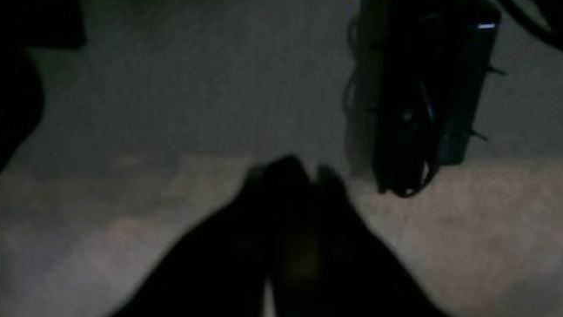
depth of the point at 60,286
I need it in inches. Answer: 34.1
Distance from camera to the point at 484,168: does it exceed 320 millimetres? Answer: yes
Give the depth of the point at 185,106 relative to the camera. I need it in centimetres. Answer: 65.5
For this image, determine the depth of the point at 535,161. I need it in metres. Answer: 0.686
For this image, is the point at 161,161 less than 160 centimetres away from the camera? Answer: yes
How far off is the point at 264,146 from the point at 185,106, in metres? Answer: 0.120
